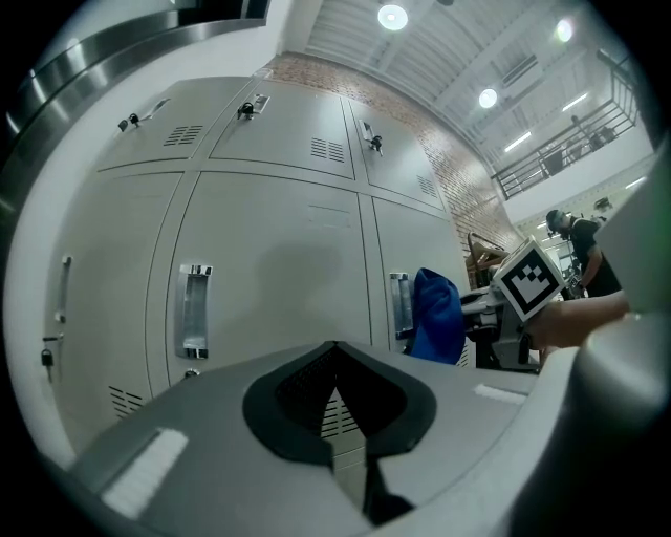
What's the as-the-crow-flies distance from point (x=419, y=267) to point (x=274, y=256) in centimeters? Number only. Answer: 25.3
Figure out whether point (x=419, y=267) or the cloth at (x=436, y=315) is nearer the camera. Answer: cloth at (x=436, y=315)
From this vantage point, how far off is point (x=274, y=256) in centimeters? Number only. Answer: 19.1
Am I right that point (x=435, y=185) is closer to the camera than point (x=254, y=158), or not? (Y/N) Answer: N
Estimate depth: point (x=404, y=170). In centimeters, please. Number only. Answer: 36.1
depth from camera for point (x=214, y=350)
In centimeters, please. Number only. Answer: 13.9
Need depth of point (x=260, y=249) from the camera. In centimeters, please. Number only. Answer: 18.7
